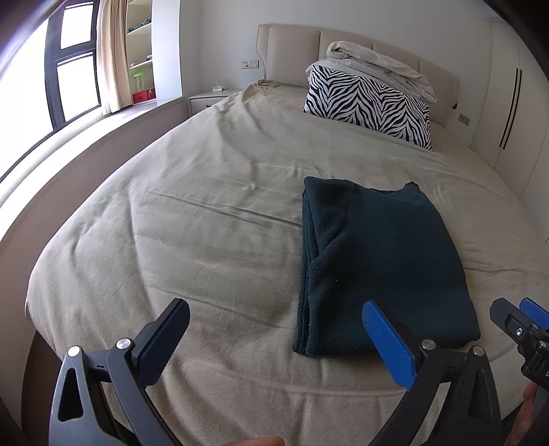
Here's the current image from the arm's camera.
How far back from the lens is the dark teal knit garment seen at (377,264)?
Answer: 0.227 m
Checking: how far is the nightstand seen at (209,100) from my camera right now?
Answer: 1.452 m
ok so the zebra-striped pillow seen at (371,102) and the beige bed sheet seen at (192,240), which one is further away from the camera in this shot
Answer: The zebra-striped pillow
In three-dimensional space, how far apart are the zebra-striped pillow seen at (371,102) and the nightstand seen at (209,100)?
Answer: 1.375 m
